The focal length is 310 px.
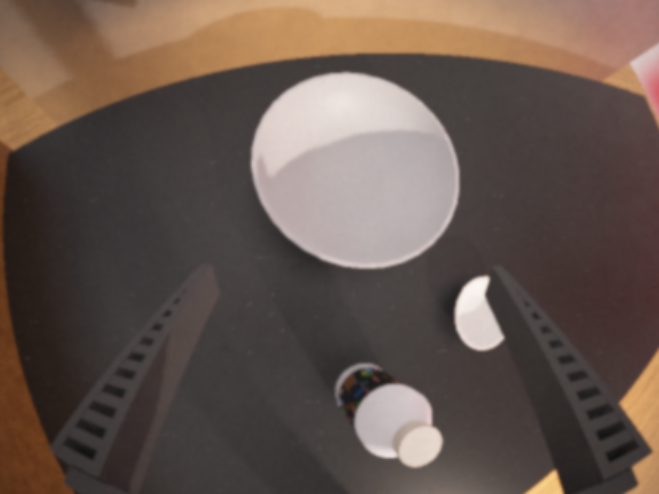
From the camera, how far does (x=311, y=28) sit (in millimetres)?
446

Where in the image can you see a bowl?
(355,170)

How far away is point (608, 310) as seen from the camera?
375 mm

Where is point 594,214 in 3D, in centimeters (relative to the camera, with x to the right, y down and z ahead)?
(46.4, -5.8, 39.9)

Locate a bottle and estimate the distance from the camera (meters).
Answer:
[388, 414], 0.187 meters

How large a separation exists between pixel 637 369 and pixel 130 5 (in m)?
1.11

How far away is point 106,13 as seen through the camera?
0.863 feet

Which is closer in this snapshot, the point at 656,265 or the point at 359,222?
the point at 359,222

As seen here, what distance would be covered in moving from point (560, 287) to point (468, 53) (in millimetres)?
585

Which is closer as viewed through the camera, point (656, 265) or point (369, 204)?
point (369, 204)

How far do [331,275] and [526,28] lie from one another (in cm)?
73.3

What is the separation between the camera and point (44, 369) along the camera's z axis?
233 mm

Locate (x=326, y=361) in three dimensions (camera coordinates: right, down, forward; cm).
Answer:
(-0.4, 11.4, 29.3)

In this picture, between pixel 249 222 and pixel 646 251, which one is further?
pixel 646 251

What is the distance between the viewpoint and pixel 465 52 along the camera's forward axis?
58.5cm

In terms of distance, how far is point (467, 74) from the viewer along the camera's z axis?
39.0 cm

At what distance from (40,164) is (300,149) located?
0.35 metres

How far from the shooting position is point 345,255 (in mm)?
277

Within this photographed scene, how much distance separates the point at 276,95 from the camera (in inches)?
12.98
